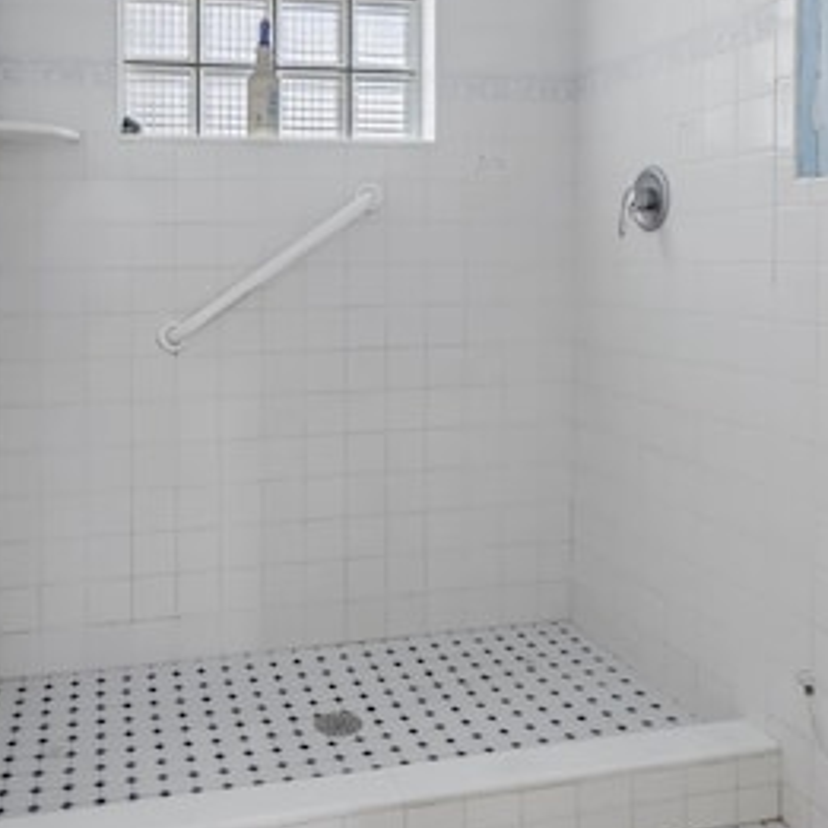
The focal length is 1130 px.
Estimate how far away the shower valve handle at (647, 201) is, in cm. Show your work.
Opposite edges: (646, 166), (646, 233)
Physical size: about 16.5 cm
Size in pixels = 233 - 166 = 67 px
Depth = focal length * physical size / size in pixels = 1130 * 16.5 / 67 = 278.3 cm
